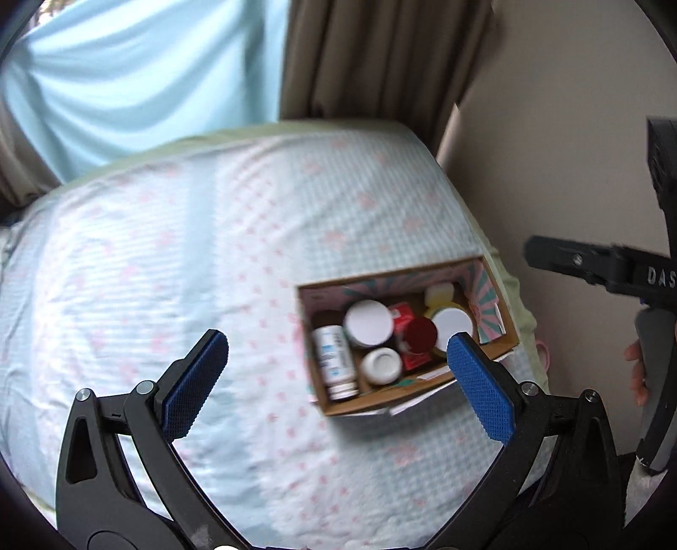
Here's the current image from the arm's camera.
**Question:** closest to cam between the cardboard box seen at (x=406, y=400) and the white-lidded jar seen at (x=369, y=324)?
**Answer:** the cardboard box

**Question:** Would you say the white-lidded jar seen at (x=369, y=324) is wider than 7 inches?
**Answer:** no

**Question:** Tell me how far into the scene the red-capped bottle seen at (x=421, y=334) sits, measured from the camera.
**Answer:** 13.5 inches

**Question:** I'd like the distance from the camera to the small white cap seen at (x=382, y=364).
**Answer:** 13.9 inches

